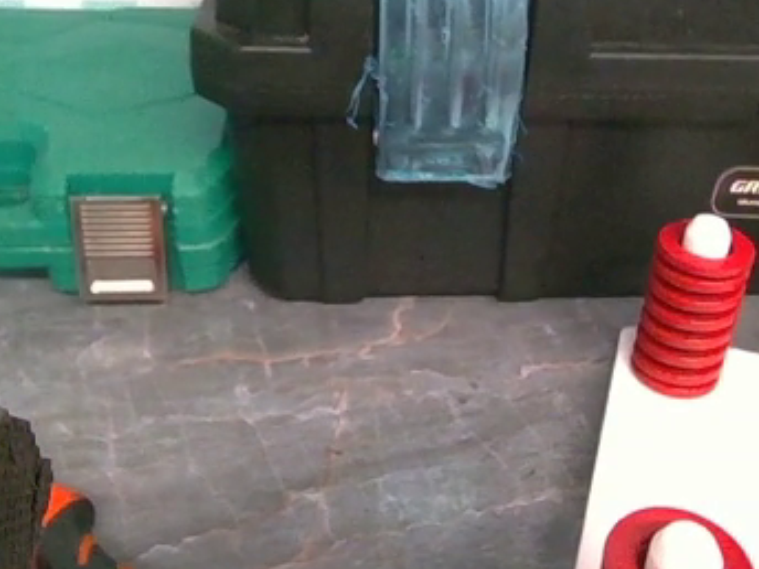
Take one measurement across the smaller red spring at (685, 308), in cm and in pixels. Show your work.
Actual size ≈ 2.9 cm
Edge pixels: (645, 300), (736, 320)
Size in pixels = √((736 - 645)² + (320 - 300)²) = 93 px
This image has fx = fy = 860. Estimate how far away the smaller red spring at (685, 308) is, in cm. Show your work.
Distance from the camera = focal length × actual size / size in pixels = 860 × 2.9 / 93 = 26.8 cm
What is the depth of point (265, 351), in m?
0.315
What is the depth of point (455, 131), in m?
0.284
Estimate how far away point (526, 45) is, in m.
0.278
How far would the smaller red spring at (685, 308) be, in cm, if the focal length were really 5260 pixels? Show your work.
Distance from the camera = focal length × actual size / size in pixels = 5260 × 2.9 / 93 = 164.0 cm
